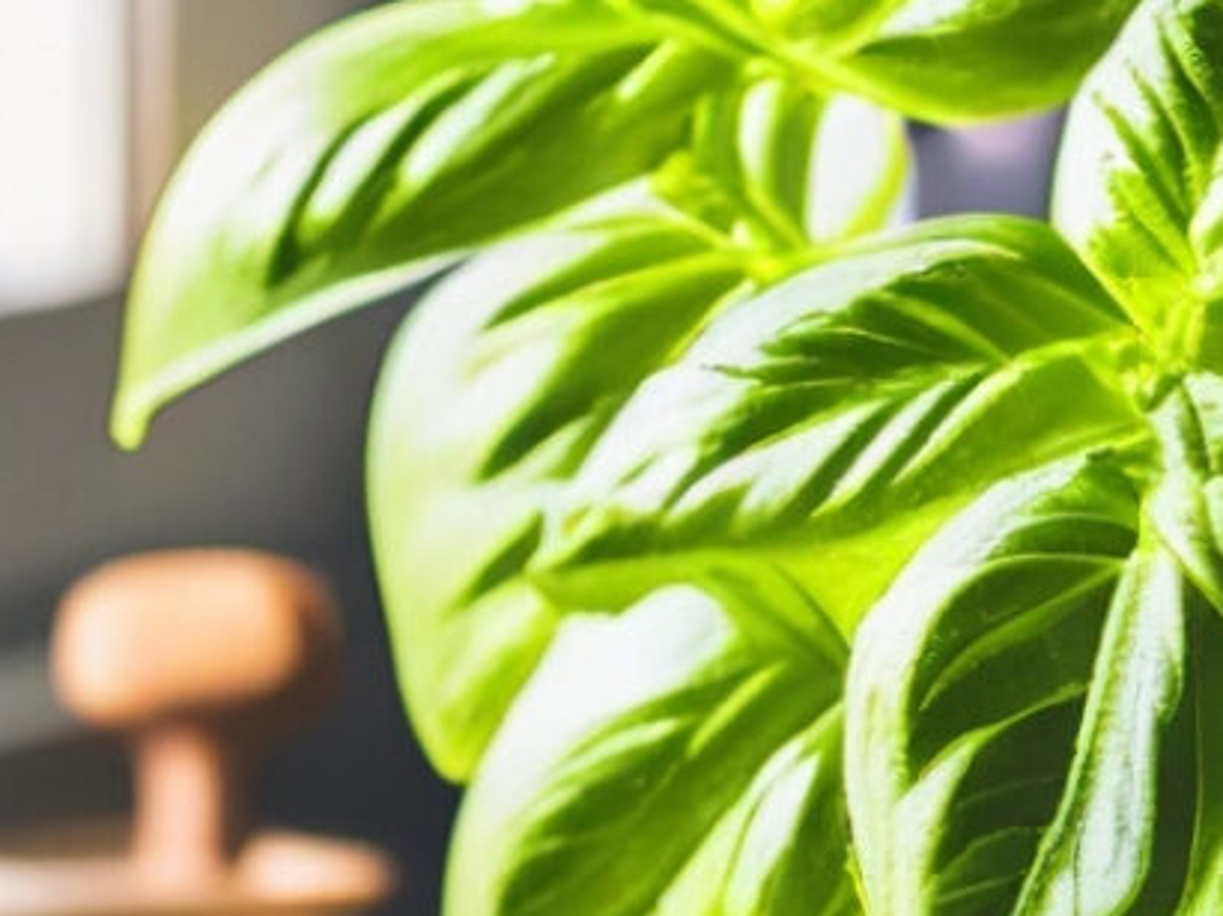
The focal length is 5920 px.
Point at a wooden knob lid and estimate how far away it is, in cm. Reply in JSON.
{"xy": [192, 684], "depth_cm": 84.8}
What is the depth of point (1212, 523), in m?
0.577
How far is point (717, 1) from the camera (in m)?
0.656
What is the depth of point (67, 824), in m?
0.931
